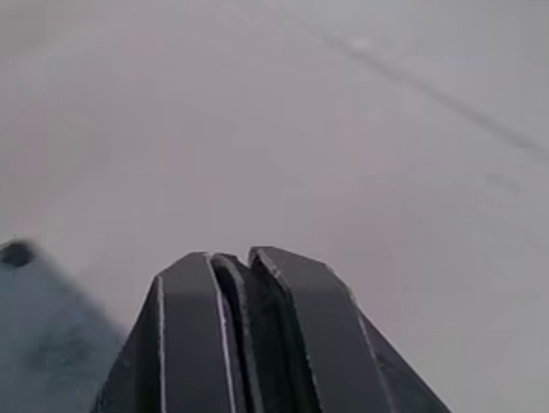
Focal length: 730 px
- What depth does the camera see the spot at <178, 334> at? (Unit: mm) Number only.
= 69
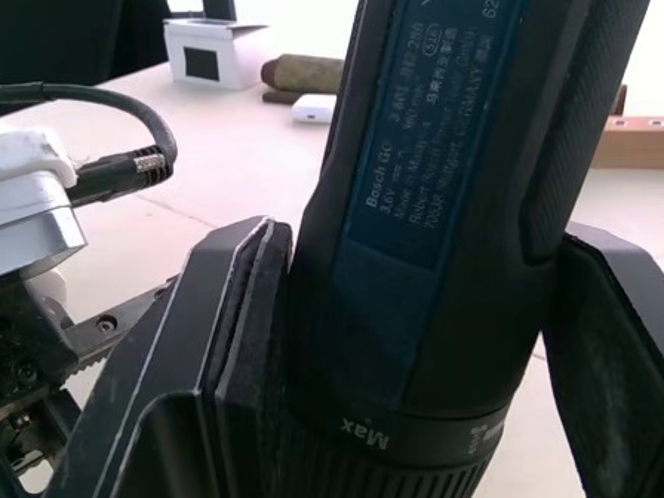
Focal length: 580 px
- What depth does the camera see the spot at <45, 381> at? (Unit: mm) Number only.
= 137
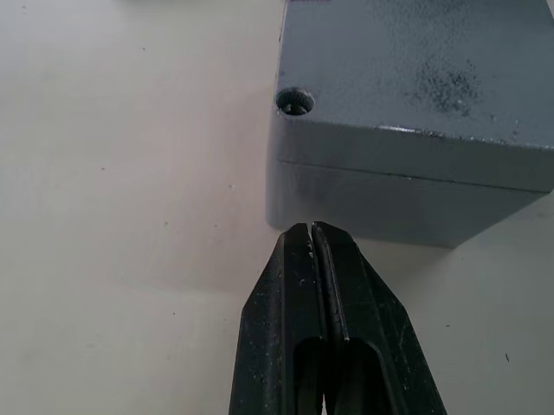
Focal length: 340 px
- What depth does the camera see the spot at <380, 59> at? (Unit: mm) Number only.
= 80
